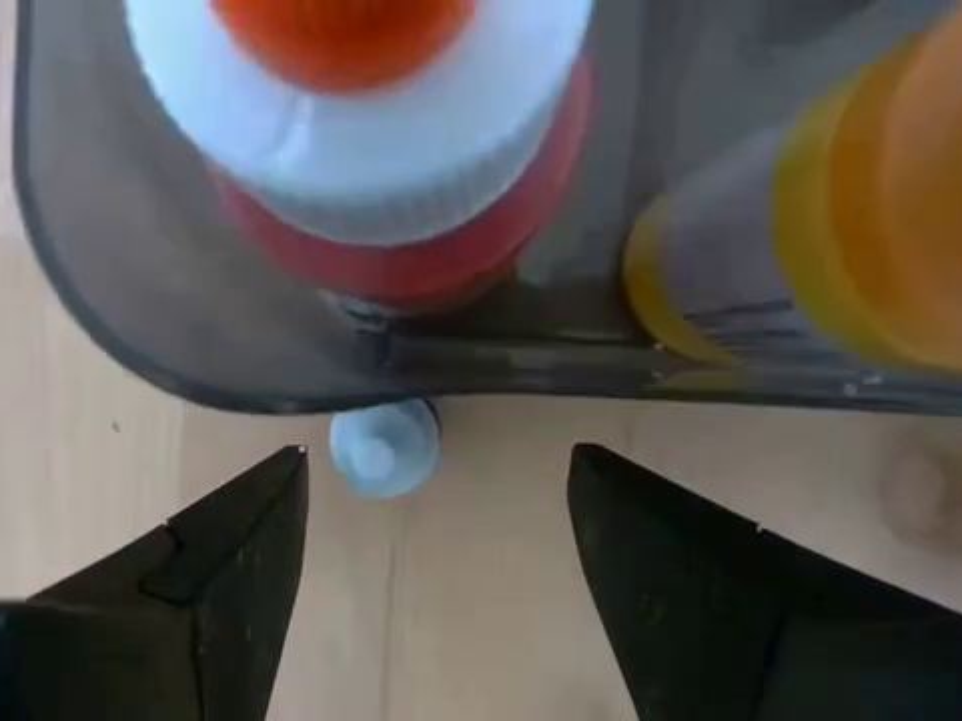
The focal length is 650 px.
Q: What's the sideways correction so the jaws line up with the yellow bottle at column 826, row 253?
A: Right by 1.3 inches
